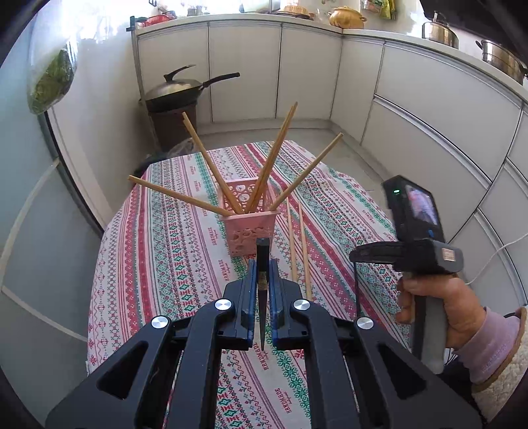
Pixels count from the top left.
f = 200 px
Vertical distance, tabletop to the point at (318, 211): 0.000m
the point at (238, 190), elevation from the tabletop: 0.082m
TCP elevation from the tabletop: 0.163m
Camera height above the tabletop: 0.283m
